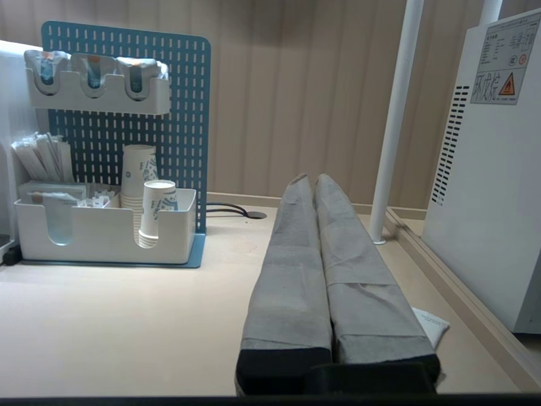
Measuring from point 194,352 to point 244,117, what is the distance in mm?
656

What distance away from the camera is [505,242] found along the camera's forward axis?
0.54 m

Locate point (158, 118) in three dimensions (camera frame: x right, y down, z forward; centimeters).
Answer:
(-21.4, -16.2, 71.3)

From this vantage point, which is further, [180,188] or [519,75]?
[180,188]

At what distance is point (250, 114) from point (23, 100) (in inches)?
19.50

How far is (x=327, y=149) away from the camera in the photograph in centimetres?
99.6

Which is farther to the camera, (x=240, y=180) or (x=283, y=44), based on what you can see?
(x=240, y=180)

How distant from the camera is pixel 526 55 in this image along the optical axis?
1.725ft

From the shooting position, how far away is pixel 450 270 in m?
0.67

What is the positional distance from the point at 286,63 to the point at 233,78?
0.450 feet

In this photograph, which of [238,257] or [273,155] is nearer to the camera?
[238,257]

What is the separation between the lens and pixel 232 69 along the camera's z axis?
3.037 feet

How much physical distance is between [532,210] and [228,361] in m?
0.45

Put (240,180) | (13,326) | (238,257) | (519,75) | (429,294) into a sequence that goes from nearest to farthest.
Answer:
(13,326), (519,75), (429,294), (238,257), (240,180)

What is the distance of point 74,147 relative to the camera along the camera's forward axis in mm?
711

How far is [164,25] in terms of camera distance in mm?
887

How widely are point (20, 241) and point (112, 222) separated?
15.1 centimetres

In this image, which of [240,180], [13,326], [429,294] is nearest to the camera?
[13,326]

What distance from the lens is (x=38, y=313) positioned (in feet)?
1.65

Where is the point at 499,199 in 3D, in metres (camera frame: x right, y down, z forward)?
(0.356, -0.006, 0.563)

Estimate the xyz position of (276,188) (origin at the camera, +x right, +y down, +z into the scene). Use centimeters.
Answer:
(1.9, -4.1, 102.5)

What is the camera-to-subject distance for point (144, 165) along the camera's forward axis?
66.9 centimetres

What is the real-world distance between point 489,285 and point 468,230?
0.11 metres
